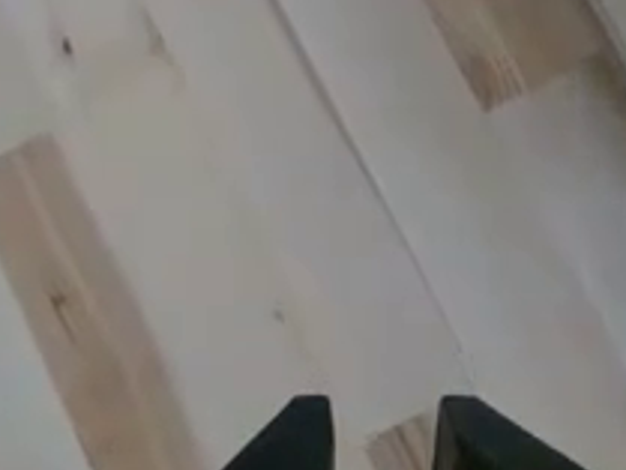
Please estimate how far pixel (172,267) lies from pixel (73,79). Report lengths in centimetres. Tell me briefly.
The distance of pixel (172,267) from pixel (73,79) is about 8.1 centimeters.
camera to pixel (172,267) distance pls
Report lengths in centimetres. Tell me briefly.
From the lens, pixel (172,267) is about 34.5 centimeters away.
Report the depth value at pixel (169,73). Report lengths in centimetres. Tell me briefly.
By my estimate, pixel (169,73) is 35.6 centimeters from the camera.
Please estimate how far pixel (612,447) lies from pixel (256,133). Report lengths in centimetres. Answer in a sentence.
Measured in 3D, the distance from pixel (612,447) to pixel (256,133) is 15.9 centimeters.
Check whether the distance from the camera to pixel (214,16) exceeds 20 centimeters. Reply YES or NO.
YES
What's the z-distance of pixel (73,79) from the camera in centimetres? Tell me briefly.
By my estimate, pixel (73,79) is 36.2 centimeters from the camera.
